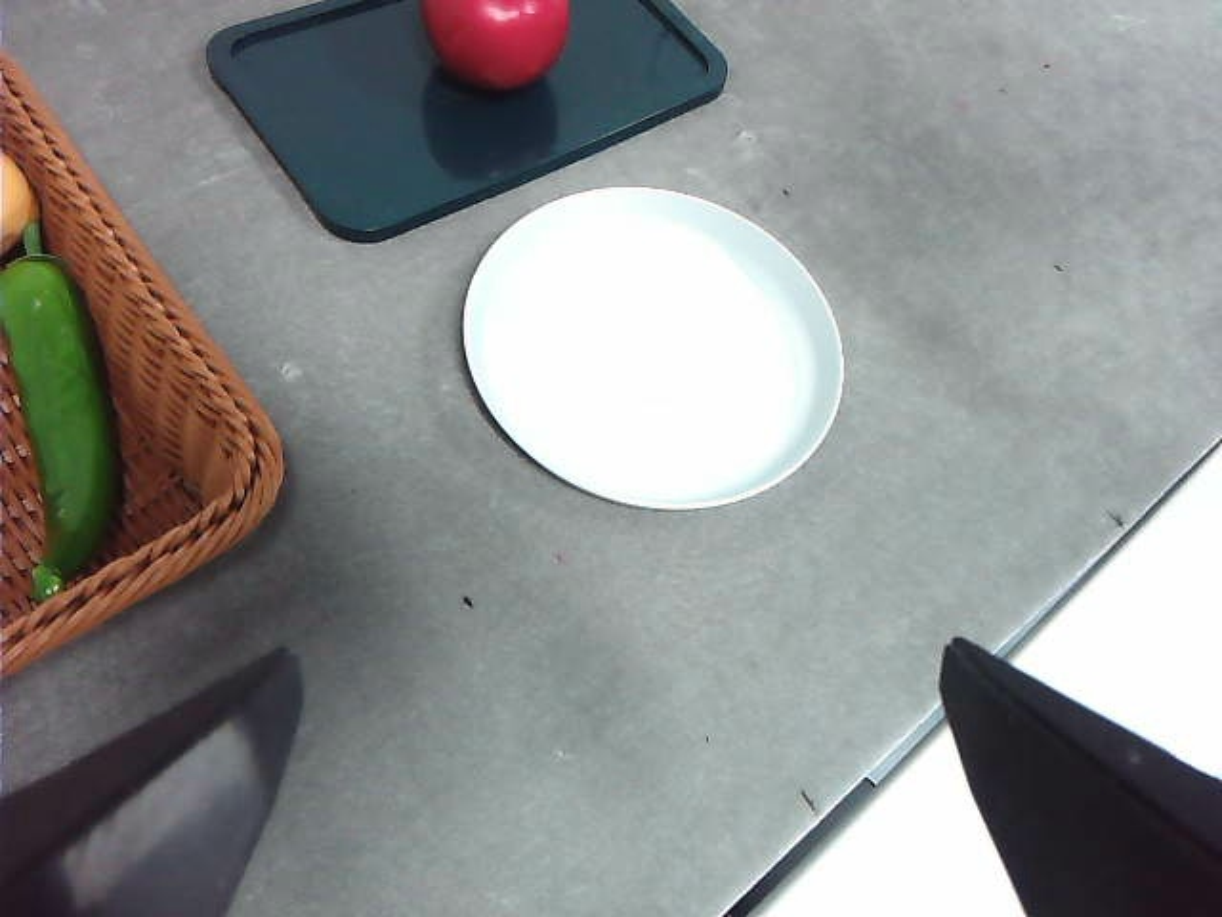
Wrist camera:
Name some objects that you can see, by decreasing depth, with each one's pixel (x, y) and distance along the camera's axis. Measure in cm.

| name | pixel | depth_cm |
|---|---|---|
| dark tray | [352, 98] | 47.7 |
| white plate | [642, 346] | 43.3 |
| green pepper | [48, 329] | 34.1 |
| brown wicker basket | [203, 459] | 33.5 |

